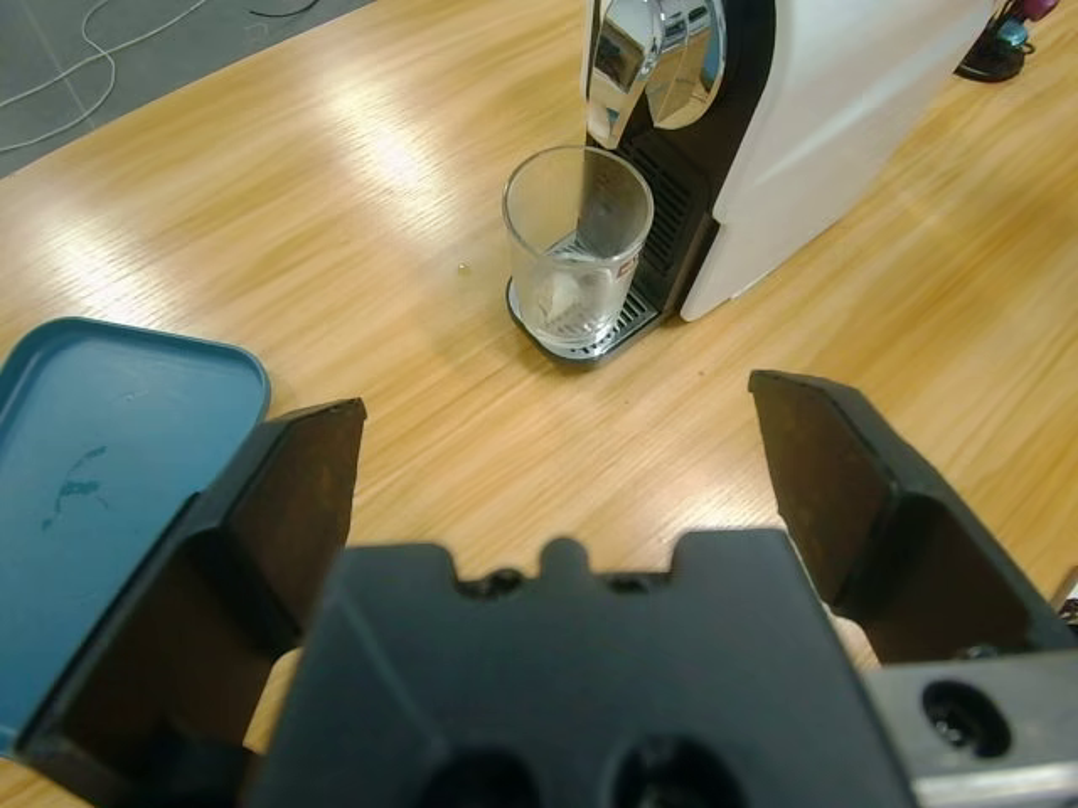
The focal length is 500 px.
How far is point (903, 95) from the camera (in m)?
0.253
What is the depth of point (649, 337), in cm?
34.1
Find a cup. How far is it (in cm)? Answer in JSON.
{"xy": [578, 206], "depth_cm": 29.4}
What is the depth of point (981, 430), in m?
0.328
